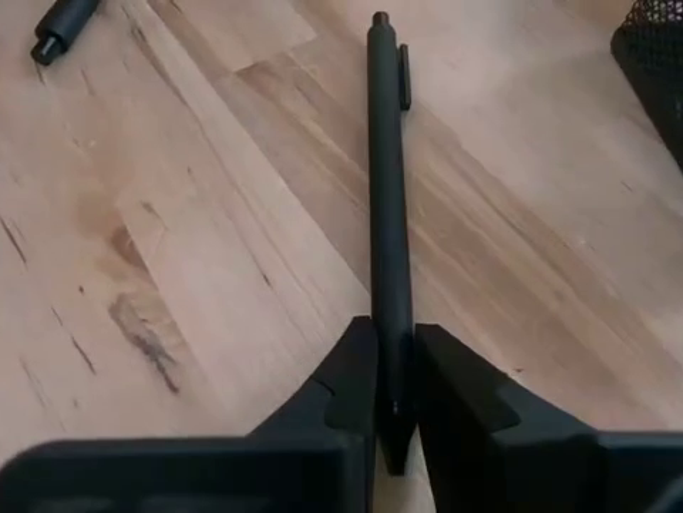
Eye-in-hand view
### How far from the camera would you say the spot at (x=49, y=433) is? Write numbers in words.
eighty-seven millimetres

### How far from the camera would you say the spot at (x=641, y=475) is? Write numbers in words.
thirty-five millimetres

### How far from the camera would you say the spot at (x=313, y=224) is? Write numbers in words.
one hundred two millimetres

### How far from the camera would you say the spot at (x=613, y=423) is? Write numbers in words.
ninety-three millimetres

